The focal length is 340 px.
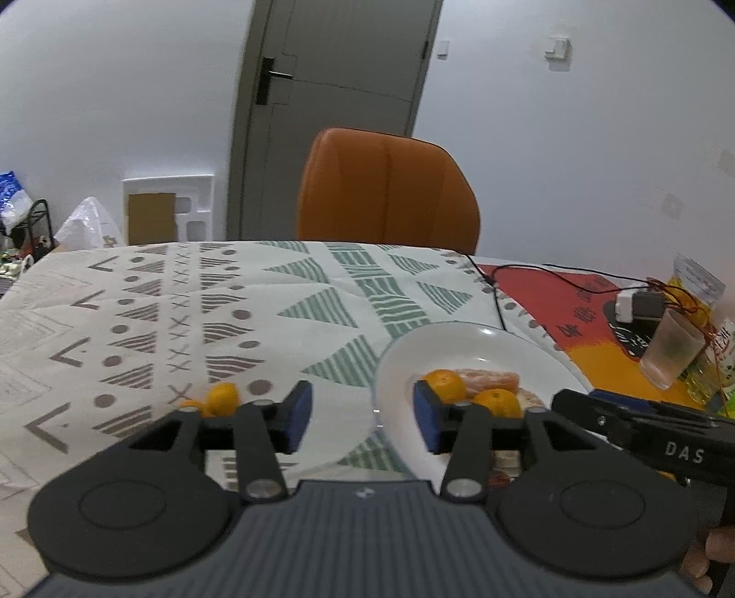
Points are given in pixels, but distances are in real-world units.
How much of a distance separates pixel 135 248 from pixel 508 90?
125.6 centimetres

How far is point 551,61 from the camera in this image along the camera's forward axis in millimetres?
779

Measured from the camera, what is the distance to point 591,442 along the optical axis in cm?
6.8

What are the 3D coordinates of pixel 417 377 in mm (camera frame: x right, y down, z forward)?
(43, 57, 271)

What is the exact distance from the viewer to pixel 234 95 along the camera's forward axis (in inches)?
48.62

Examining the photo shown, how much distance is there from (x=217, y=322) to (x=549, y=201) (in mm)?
1016

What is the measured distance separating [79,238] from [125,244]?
0.855 feet

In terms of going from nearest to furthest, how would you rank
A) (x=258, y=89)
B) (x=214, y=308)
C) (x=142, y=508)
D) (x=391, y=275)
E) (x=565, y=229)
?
(x=142, y=508) → (x=214, y=308) → (x=391, y=275) → (x=565, y=229) → (x=258, y=89)

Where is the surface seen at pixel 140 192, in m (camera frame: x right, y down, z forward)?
(-1.039, -0.533, 1.273)

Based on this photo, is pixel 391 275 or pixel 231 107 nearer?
pixel 391 275

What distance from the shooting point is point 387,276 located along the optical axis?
0.433m

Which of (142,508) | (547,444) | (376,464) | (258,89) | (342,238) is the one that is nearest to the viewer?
(142,508)

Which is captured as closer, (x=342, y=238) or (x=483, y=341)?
(x=483, y=341)

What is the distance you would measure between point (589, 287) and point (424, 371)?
56.5 centimetres

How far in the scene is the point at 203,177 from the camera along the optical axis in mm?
1376

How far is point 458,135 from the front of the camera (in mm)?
1300

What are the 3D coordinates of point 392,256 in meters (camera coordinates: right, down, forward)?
(0.040, -0.074, 0.499)

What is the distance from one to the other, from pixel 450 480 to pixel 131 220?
1.723 metres

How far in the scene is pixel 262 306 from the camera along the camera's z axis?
33.7 centimetres

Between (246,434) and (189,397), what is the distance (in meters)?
0.174

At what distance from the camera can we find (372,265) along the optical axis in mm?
464

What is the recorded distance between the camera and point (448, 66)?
4.173 ft

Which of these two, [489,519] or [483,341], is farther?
[483,341]
